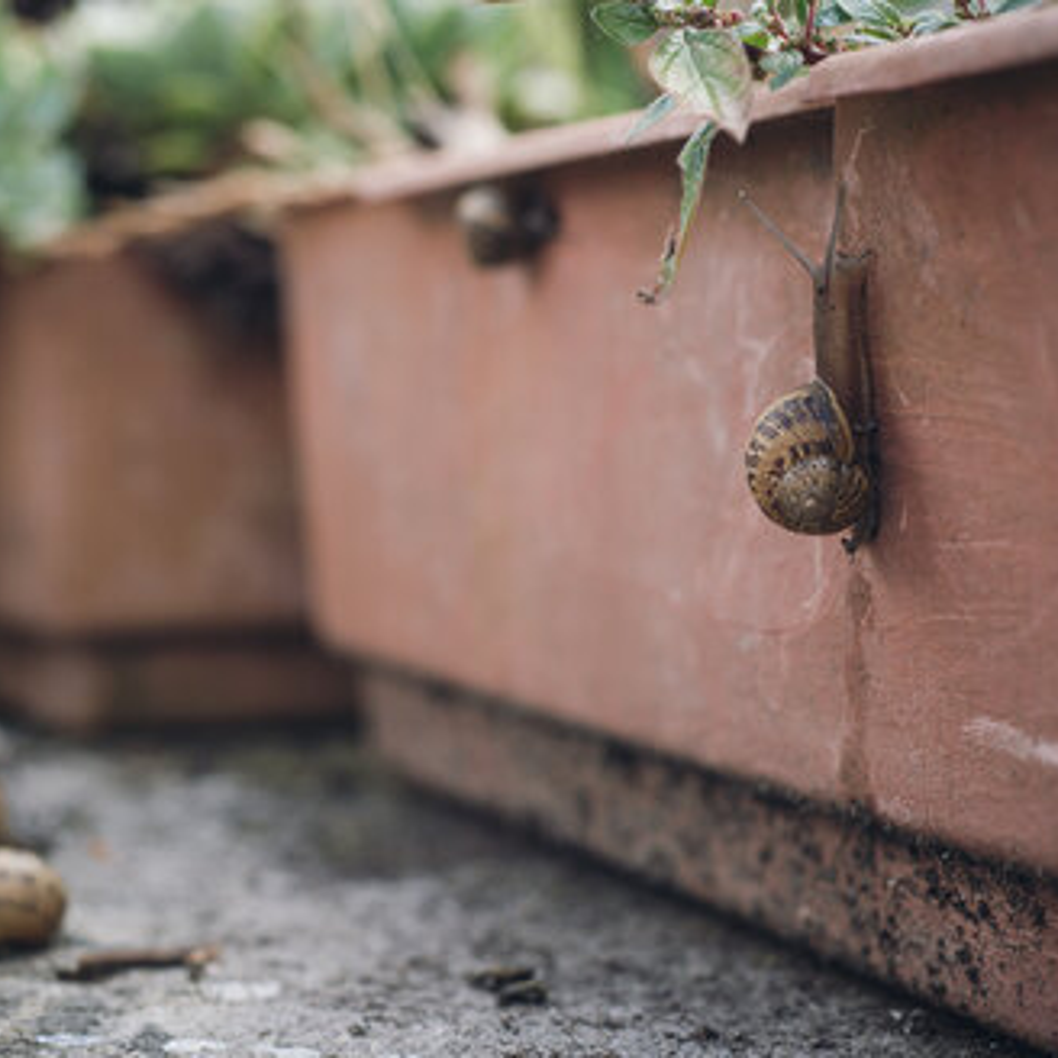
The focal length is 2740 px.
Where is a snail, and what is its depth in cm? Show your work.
Position in the image: (820, 411)
Edges: (814, 533), (840, 188)
Apparent size = √((840 − 814)² + (533 − 188)²) = 346 px
True size ≈ 7.2 cm
Depth = focal length × true size ÷ apparent size = 2740 × 7.2 ÷ 346 = 57.0 cm
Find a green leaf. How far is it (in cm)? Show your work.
Position in the image: (688, 208)
Edges: (656, 301), (708, 124)
Apparent size = √((708 − 656)² + (301 − 124)²) = 184 px
True size ≈ 3.9 cm
Depth = focal length × true size ÷ apparent size = 2740 × 3.9 ÷ 184 = 58.1 cm
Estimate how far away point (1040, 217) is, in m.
0.533
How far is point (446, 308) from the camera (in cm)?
77.0
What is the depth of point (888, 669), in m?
0.584
